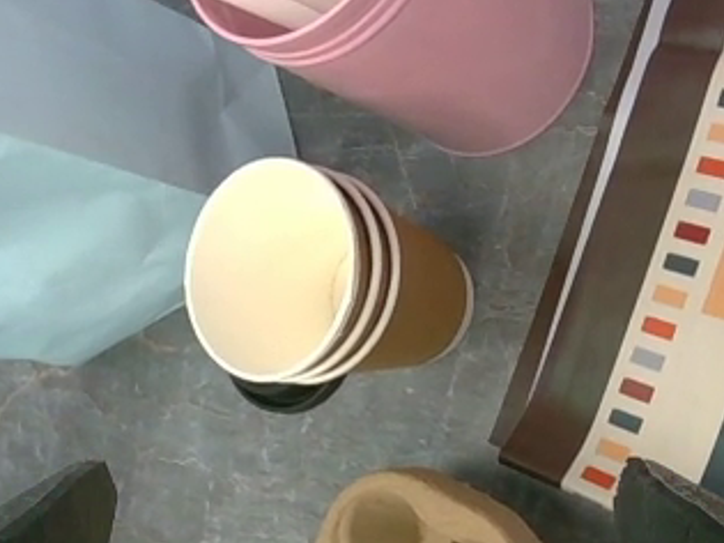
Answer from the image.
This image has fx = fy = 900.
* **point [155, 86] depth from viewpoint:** 0.445 m
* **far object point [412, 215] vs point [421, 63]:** point [412, 215]
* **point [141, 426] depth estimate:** 0.553 m
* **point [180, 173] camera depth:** 0.434 m
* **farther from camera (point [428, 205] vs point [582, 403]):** point [428, 205]
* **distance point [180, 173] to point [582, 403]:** 0.215 m
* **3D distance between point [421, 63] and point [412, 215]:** 0.125 m
